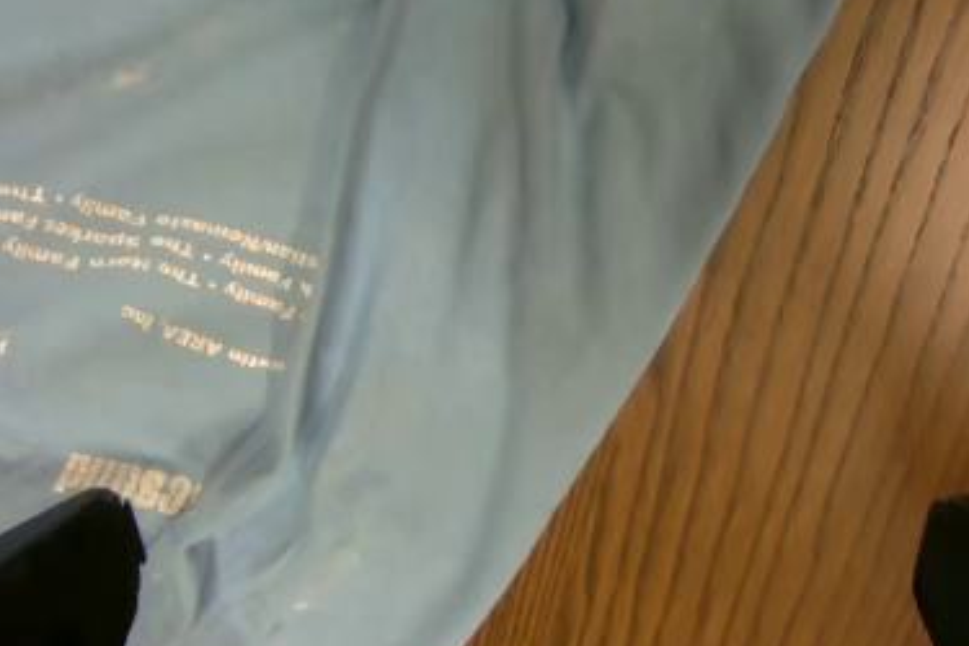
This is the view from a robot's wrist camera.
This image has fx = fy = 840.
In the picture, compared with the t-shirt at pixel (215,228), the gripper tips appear lower.
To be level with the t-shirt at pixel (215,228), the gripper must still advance 14.3 cm.
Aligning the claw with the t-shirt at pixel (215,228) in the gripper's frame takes 8.9 cm left and 2.7 cm down.
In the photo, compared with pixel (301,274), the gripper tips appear lower.
